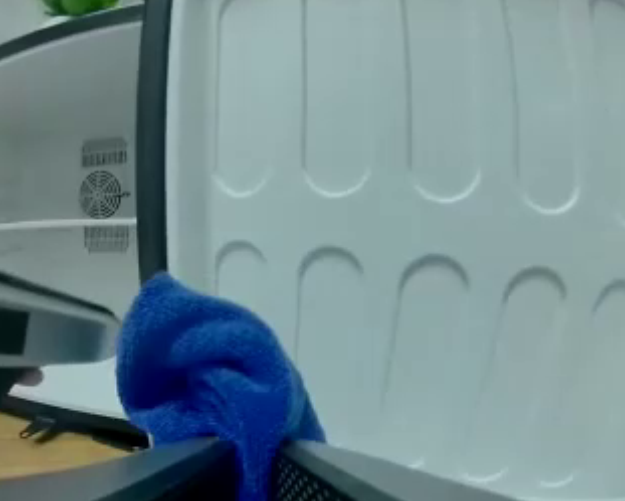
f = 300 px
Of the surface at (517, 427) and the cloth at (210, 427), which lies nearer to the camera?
The cloth at (210, 427)

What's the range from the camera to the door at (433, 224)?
Around 17.3 cm

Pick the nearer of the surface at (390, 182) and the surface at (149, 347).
The surface at (149, 347)

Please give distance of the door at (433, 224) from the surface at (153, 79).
Around 20.8 cm

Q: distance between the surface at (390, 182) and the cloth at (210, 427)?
Around 15.4 cm

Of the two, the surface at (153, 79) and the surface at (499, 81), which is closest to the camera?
The surface at (499, 81)

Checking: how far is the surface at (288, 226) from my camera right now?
Around 19.0 cm

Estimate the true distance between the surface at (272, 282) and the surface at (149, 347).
Around 10.9 cm

